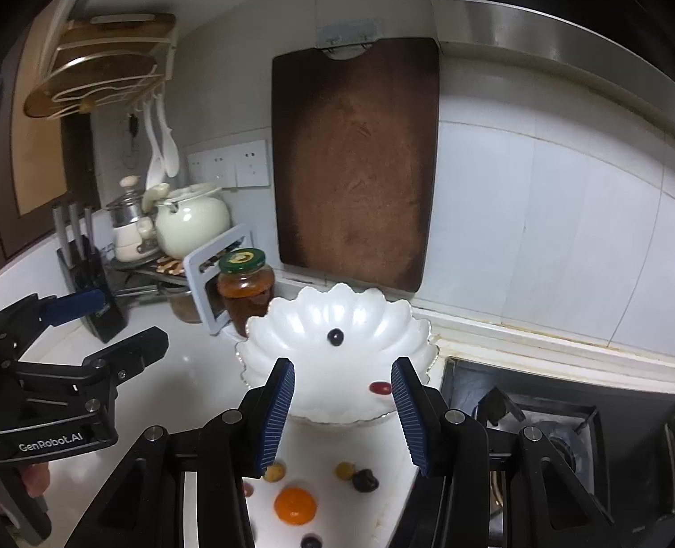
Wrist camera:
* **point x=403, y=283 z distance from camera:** 427 mm
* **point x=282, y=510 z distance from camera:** 195 mm
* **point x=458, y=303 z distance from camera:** 439 mm
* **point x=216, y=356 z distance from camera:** 436 mm
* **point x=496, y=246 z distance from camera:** 369 mm
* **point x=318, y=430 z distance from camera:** 314 mm
